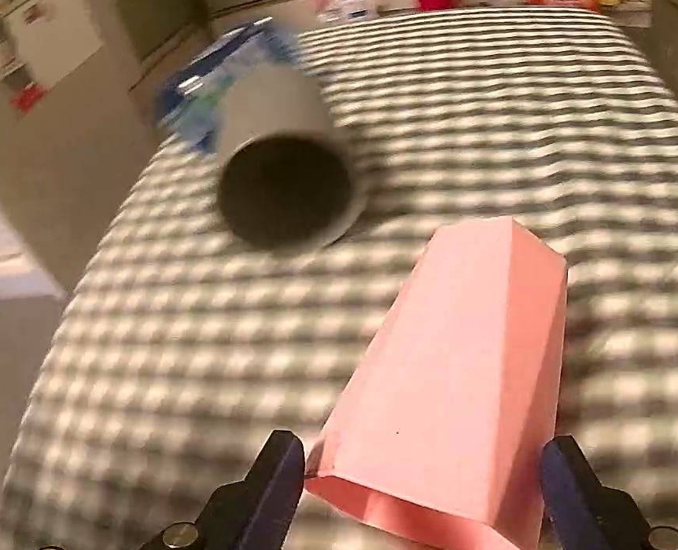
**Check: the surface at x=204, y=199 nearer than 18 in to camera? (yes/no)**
Yes.

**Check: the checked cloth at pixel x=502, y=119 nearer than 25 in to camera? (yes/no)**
Yes.

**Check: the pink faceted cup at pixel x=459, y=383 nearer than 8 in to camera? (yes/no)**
Yes.

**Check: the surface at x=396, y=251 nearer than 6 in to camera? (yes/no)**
No.

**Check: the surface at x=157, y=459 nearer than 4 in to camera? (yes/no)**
No.

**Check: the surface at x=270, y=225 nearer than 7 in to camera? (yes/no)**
No.

